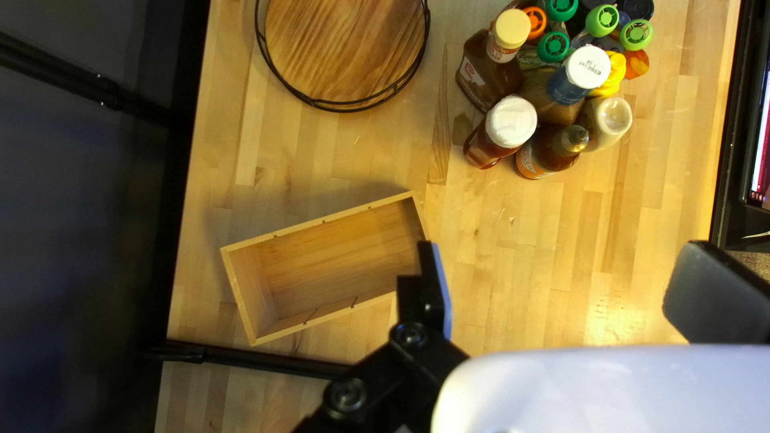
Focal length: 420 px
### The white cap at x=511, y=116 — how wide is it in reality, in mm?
58 millimeters

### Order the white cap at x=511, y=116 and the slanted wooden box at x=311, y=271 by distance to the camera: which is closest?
the white cap

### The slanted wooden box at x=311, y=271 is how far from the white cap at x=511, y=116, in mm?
344 millimeters

